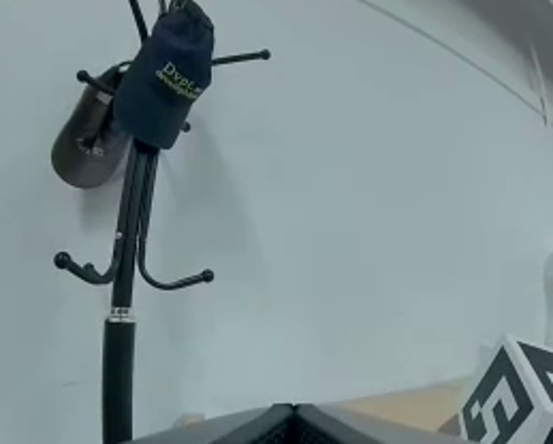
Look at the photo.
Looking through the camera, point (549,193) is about 1.395 meters away.
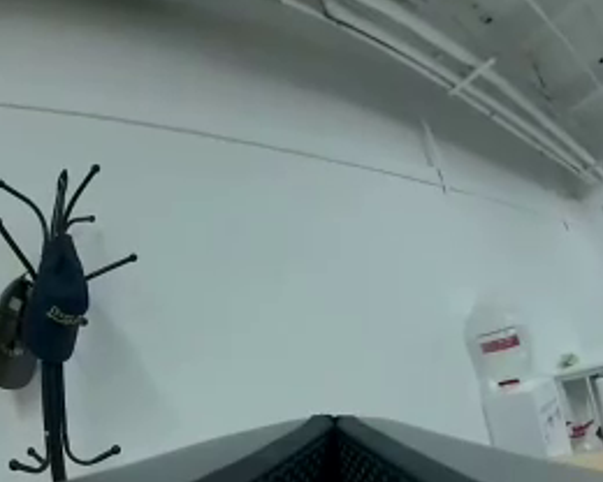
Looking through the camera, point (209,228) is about 1.204 meters away.
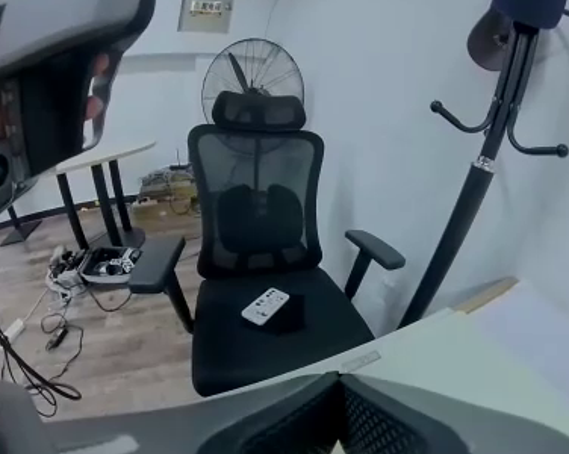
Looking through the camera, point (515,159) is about 0.371 meters away.
